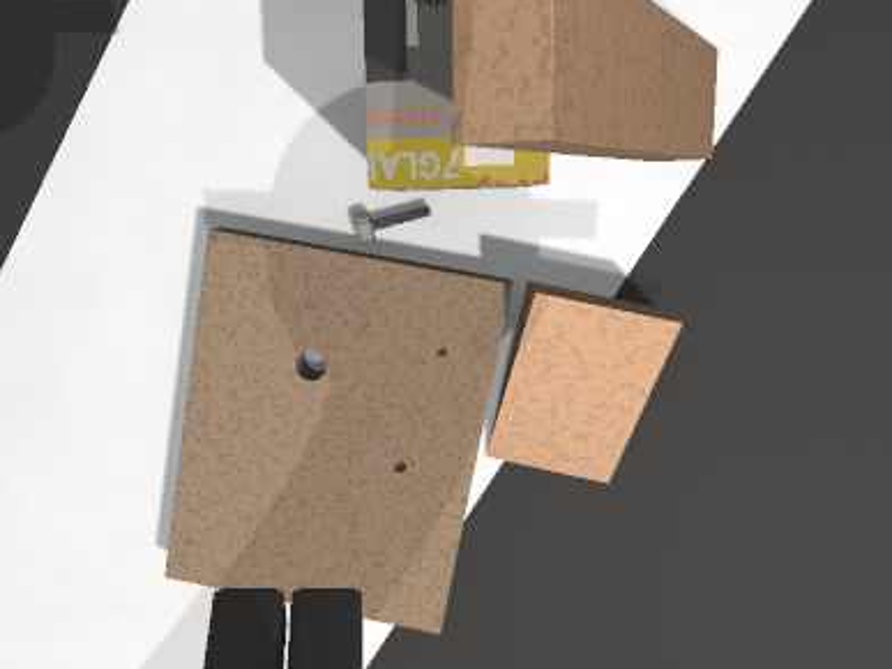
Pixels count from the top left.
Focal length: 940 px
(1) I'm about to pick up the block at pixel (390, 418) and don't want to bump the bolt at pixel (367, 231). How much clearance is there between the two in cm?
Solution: 0.5 cm
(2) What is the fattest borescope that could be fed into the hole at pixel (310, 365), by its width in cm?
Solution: 1.5 cm
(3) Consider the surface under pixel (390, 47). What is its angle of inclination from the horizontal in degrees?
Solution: 0 degrees
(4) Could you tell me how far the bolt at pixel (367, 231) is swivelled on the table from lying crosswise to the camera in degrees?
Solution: 13 degrees
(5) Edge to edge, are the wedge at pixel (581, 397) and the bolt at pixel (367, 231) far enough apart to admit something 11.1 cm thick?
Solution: No
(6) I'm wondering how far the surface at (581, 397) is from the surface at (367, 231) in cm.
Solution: 12.8 cm
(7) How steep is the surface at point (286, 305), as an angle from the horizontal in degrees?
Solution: 0 degrees
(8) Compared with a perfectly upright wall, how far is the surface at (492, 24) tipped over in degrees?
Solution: 67 degrees
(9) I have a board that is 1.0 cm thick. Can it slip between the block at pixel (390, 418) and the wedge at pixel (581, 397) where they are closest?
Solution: No
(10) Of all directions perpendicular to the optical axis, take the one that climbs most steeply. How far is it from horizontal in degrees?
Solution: 8 degrees
